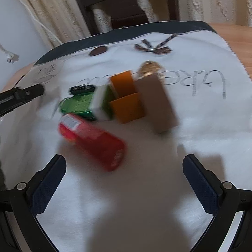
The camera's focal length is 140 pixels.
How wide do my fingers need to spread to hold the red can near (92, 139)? 28 mm
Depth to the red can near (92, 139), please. 131 mm
